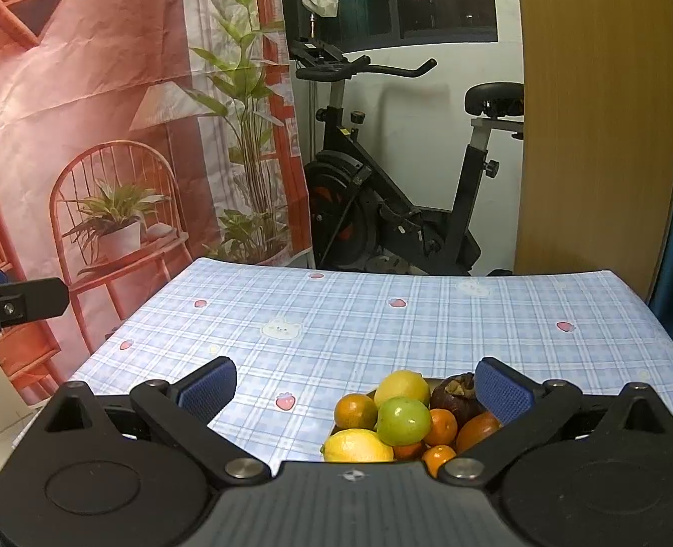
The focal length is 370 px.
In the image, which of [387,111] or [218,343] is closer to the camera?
[218,343]

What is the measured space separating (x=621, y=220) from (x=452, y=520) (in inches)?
27.46

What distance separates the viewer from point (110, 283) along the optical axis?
951 millimetres

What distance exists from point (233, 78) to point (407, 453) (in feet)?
3.754

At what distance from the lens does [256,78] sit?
1104mm

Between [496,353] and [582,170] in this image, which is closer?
[496,353]

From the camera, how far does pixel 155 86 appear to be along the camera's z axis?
2.878 feet

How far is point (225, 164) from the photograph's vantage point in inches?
44.63

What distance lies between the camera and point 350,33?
150.9cm

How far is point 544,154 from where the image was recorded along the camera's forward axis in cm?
58.5

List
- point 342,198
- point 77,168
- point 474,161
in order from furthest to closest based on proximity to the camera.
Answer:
point 342,198, point 474,161, point 77,168

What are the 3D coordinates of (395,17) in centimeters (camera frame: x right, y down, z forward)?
(24.0, -109.5, 132.4)

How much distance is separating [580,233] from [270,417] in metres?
0.616

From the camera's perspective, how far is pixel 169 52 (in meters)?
0.867

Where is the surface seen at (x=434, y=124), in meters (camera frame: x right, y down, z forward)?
(0.369, -0.570, 1.323)

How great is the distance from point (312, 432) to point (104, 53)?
1.022 meters

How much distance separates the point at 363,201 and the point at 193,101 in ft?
2.272

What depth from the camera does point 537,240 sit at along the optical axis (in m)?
0.670

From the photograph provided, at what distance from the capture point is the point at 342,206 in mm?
1405

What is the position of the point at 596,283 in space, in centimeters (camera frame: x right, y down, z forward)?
(45.6, 1.9, 54.6)

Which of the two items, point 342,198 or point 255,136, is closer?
point 255,136

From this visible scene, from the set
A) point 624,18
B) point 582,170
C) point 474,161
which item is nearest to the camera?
point 624,18

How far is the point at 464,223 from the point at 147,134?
0.988 m
